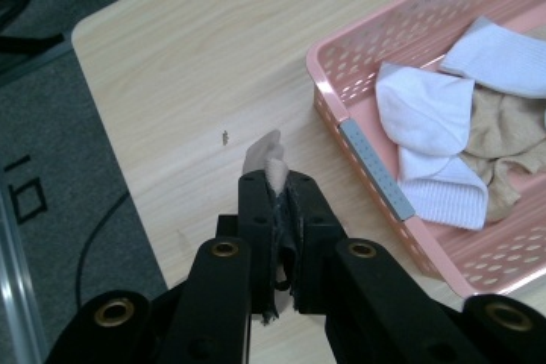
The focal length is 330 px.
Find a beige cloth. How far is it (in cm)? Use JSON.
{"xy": [511, 144], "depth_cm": 27.3}
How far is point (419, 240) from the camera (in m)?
0.212
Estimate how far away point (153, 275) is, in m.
0.942
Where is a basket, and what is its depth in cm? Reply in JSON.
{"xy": [490, 260], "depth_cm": 24.4}
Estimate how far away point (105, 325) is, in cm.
5.4
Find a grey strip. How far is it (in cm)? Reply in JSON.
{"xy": [392, 194], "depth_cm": 22.0}
